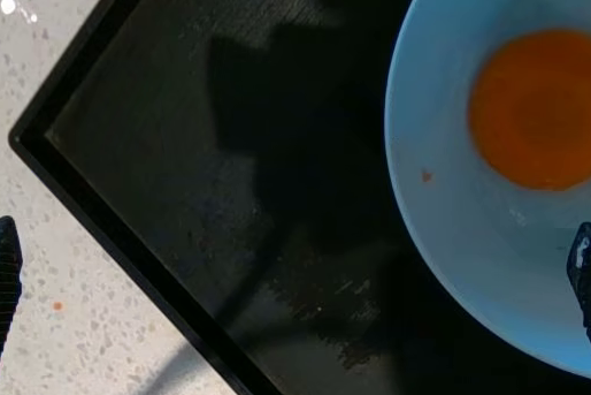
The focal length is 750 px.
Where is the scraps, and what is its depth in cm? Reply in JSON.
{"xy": [550, 108], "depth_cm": 18.6}
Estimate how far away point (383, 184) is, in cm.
23.4
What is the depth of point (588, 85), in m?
0.182
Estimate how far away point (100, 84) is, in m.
0.262
